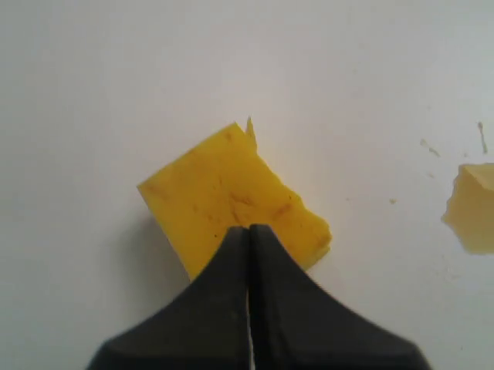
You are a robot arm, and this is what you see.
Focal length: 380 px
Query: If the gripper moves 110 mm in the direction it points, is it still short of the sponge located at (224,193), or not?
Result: Yes.
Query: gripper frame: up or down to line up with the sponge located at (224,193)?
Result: Down.
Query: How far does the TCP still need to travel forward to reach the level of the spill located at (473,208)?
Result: Approximately 17.8 cm.
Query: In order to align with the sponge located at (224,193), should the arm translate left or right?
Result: Left.
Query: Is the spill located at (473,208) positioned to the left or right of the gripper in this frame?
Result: Right.
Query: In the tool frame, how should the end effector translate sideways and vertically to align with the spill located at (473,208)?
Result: 18.2 cm to the right / 6.8 cm down.
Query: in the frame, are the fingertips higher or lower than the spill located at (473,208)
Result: Lower.
